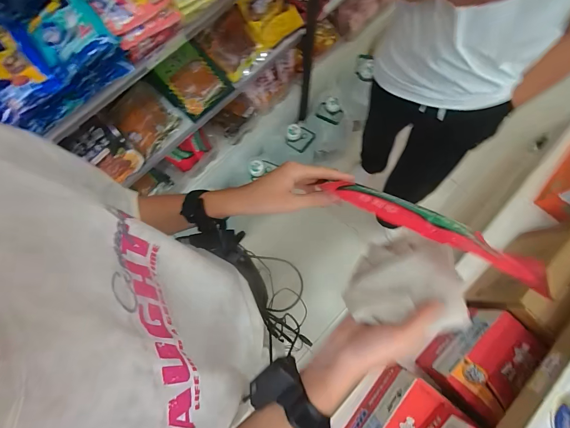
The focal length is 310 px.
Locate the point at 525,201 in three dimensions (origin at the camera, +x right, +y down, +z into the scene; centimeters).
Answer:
(94.8, -4.9, 121.4)

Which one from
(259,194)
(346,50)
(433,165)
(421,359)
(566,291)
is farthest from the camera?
(346,50)

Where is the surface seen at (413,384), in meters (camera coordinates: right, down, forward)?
(0.351, 0.467, 0.843)

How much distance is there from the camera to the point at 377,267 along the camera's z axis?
0.385 m

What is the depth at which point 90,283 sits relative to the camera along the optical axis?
0.252 m

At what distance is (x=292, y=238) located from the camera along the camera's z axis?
1819mm

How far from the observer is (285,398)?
365 mm

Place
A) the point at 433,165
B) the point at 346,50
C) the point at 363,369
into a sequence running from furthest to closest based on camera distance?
the point at 346,50 > the point at 433,165 > the point at 363,369

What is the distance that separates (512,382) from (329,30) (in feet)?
4.672

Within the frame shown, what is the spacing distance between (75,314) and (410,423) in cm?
88.8

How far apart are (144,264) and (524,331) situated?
3.519ft

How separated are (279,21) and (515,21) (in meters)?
0.691

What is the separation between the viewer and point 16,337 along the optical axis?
185mm

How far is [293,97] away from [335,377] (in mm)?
1313

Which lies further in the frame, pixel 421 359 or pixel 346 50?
pixel 346 50

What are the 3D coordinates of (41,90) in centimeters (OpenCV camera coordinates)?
(-44.6, -22.7, 56.6)

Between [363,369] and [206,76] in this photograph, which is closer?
[363,369]

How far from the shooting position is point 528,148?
5.522 feet

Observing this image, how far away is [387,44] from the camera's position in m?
0.867

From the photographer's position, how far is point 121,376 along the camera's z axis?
0.239 meters

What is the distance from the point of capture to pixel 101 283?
26.4 centimetres

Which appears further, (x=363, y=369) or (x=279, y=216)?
(x=279, y=216)

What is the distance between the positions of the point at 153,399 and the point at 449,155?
1156 millimetres
